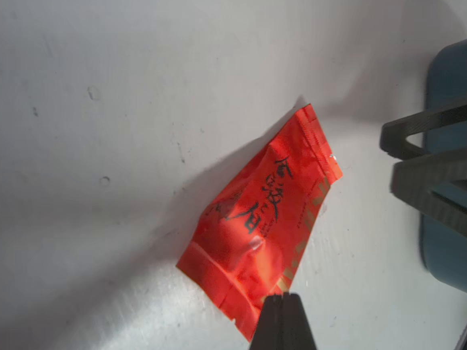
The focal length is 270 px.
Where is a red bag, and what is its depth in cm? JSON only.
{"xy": [239, 259], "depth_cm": 12.8}
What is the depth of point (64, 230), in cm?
9.1
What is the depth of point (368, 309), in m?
0.212
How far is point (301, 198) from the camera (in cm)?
15.9
